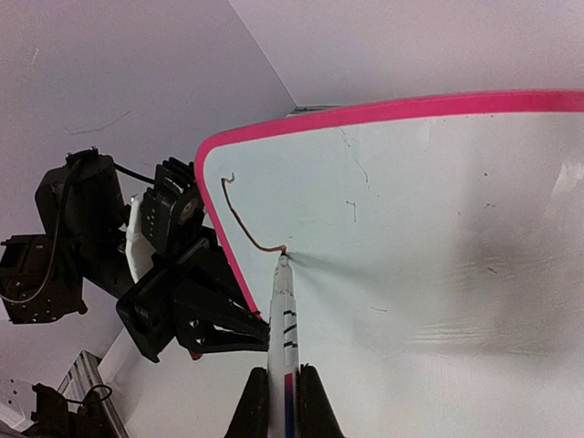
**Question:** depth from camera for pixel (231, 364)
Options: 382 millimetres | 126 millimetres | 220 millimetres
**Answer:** 382 millimetres

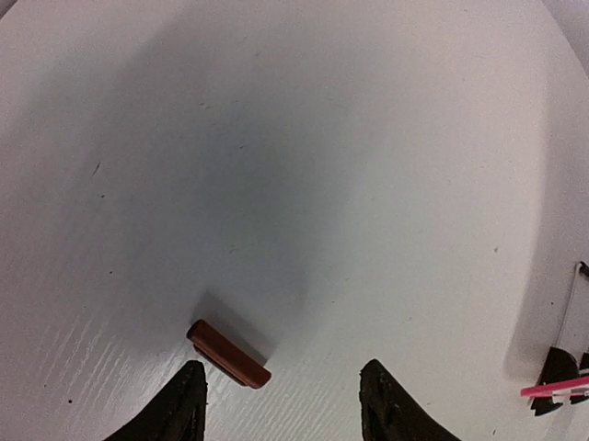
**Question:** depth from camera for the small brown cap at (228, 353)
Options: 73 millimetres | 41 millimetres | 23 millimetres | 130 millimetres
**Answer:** 130 millimetres

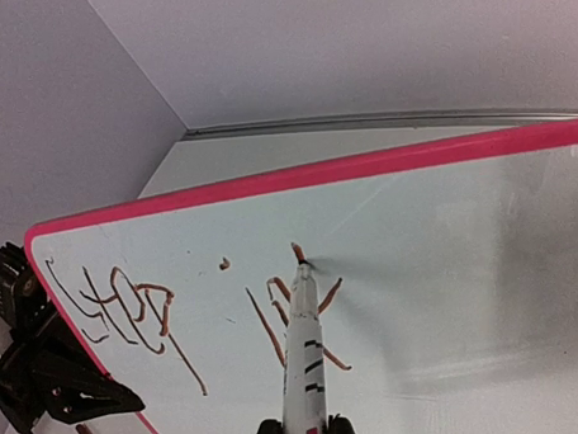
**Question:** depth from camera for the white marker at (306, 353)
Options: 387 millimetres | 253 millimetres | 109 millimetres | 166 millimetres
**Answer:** 109 millimetres

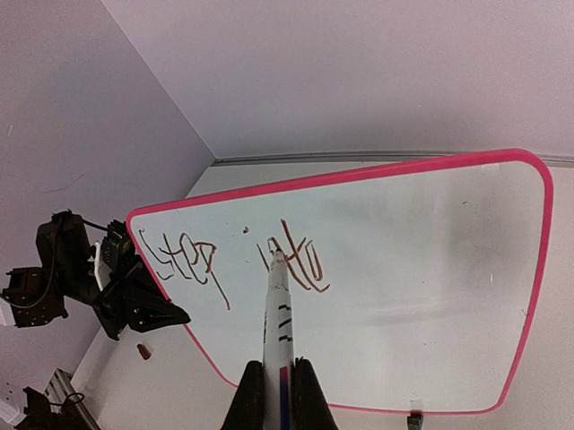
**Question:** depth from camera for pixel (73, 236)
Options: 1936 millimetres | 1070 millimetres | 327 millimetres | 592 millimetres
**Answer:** 327 millimetres

